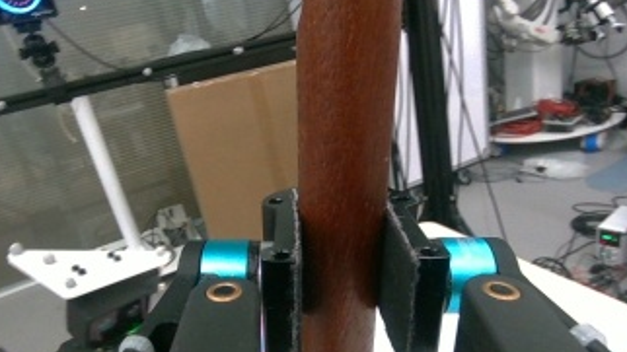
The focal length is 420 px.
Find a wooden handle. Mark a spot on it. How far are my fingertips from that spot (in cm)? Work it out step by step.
Where the fingertips would meet: pixel (325, 232), depth ≈ 11.2 cm
Wooden handle: pixel (347, 32), depth ≈ 7.7 cm
Forward = object depth − fingertip depth = 7.7 − 11.2 = -3.5 cm
Right of the fingertips ≈ 0.1 cm
Down from the fingertips ≈ -3.9 cm
Straight-line distance = √(forward² + right² + down²) = √((-3.5)² + 0.1² + (-3.9)²) = 5.2 cm
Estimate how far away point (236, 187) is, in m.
1.874
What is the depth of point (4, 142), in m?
2.125
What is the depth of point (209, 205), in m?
1.874
